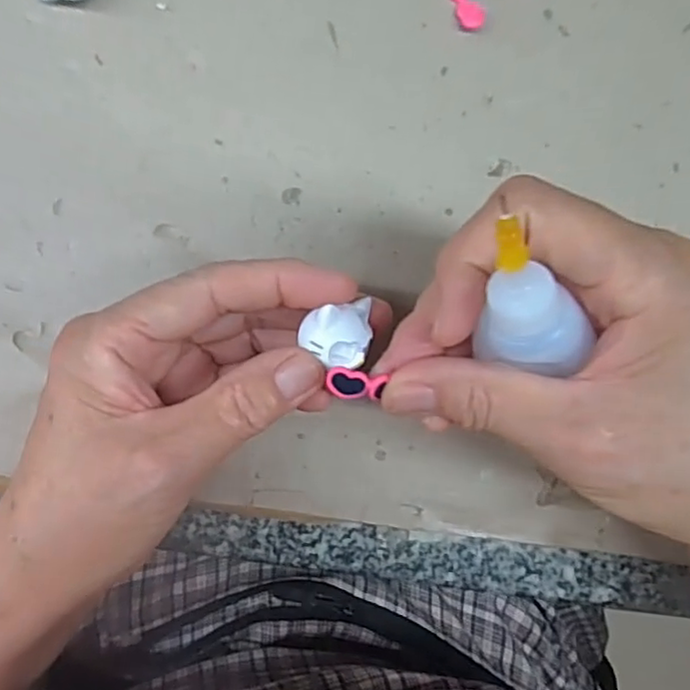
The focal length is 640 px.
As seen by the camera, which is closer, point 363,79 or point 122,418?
point 122,418

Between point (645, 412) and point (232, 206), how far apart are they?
161 millimetres

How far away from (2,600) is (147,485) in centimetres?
6.2

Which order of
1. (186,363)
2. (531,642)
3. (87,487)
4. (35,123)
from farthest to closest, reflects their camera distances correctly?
(531,642), (35,123), (186,363), (87,487)

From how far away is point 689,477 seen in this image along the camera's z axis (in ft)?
0.56

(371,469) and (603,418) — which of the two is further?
(371,469)

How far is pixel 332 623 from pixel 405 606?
3.7 cm

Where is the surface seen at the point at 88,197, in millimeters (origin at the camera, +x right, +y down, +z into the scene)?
(-99, -57, 243)

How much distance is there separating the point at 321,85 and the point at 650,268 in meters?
0.15

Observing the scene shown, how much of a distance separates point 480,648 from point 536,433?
7.70 inches

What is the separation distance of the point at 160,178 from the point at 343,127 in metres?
0.07

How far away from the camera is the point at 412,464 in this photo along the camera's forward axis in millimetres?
262

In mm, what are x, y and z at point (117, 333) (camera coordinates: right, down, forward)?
(-66, -3, 179)

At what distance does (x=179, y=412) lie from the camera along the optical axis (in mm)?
181

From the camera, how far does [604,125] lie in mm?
268

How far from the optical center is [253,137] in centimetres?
24.9

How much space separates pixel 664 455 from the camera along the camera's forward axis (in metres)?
0.17

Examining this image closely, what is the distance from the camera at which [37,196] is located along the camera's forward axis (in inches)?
9.50

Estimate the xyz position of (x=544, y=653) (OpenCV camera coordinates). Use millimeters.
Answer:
(107, 167, 341)

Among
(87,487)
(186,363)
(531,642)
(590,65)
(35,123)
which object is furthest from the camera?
(531,642)

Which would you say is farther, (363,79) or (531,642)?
(531,642)

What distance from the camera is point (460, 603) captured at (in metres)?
0.34

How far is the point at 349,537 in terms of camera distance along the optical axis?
267 millimetres
